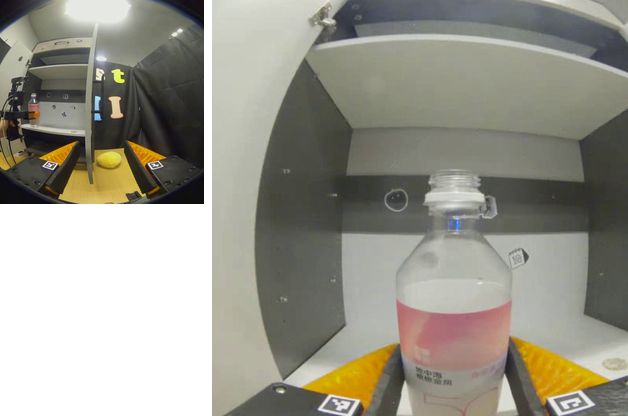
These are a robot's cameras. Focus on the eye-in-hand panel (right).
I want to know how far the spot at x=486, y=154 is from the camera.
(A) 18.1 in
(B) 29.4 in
A

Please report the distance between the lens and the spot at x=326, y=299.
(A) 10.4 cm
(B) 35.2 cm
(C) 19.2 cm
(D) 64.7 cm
B

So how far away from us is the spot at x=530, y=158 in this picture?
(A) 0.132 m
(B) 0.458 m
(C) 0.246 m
B

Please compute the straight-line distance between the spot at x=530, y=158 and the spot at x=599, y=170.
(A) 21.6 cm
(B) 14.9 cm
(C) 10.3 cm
B

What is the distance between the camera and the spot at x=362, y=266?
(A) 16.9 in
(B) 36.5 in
A

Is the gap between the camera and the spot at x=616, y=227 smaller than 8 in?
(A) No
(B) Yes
A

